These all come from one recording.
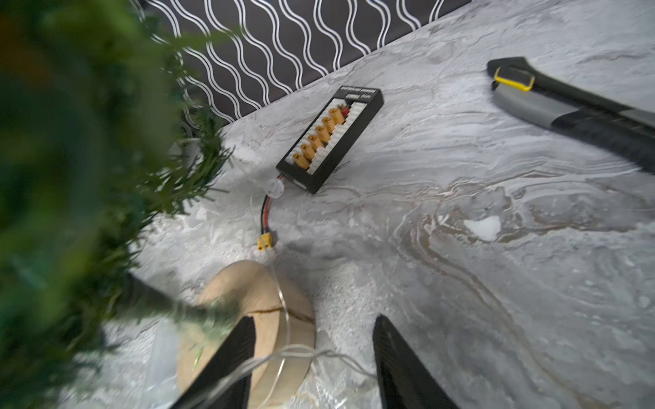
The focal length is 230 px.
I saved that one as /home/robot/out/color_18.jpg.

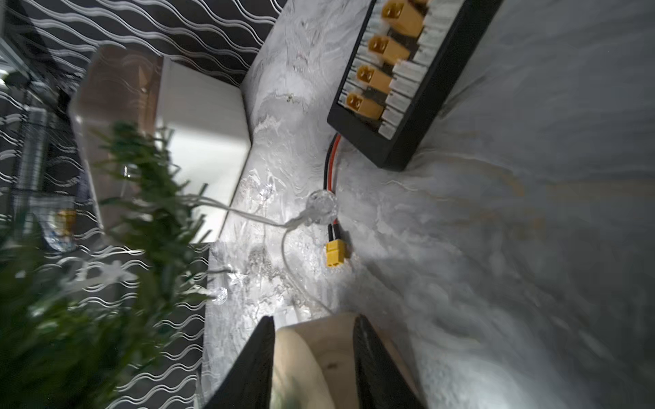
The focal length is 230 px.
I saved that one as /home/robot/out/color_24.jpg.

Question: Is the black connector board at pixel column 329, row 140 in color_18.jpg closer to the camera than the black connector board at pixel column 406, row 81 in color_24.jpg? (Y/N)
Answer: N

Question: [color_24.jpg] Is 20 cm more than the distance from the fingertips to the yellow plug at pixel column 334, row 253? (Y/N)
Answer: Y

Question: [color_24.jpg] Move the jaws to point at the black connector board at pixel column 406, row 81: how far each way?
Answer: right by 4.4 cm, up by 8.6 cm

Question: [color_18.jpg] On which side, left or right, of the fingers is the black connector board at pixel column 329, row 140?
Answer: right

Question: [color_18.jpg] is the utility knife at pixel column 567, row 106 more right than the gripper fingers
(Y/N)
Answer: Y

